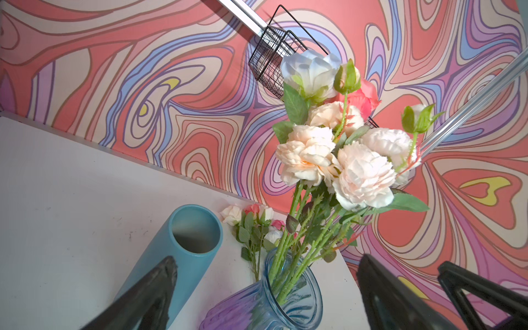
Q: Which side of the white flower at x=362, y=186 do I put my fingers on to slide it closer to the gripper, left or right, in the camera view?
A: Right.
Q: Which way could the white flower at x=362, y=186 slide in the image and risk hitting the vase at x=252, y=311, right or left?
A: Left.
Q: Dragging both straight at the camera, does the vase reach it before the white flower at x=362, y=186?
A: No.
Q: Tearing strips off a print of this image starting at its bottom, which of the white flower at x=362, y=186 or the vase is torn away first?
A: The vase.
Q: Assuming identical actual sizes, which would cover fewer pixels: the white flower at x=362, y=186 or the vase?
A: The vase.
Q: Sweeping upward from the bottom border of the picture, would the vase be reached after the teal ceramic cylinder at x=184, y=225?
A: No.
